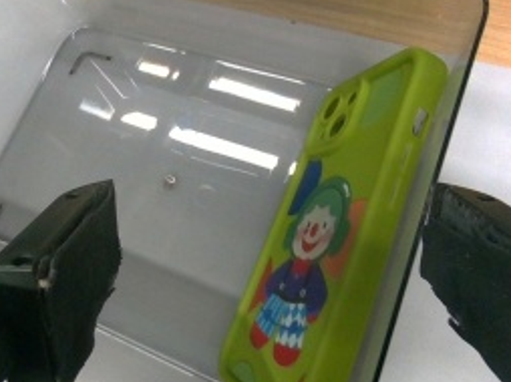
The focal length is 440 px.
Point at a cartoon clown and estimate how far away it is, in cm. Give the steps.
Position in the image: (296, 292)
Edges: (274, 340), (344, 180)
Span in the image = √((344 − 274)² + (340 − 180)²) = 175 px
Real span ≈ 6.8 cm
Depth = focal length × real span ÷ span in the image = 440 × 6.8 ÷ 175 = 17.1 cm
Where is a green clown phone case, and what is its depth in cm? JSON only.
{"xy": [294, 340], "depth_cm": 15.6}
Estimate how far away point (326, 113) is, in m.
0.219
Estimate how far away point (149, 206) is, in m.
0.241
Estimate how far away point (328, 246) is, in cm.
16.3
